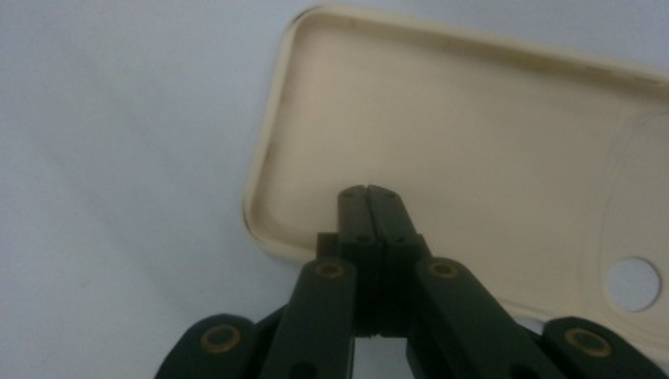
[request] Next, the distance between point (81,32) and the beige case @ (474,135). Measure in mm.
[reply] I'd say 150mm.
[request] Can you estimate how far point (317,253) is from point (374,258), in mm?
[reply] I'd say 15mm.
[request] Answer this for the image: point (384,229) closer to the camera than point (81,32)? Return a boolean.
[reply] true
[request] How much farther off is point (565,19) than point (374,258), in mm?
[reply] Around 40mm, I think.
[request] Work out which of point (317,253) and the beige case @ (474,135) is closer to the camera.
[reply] Pretty sure it's point (317,253).
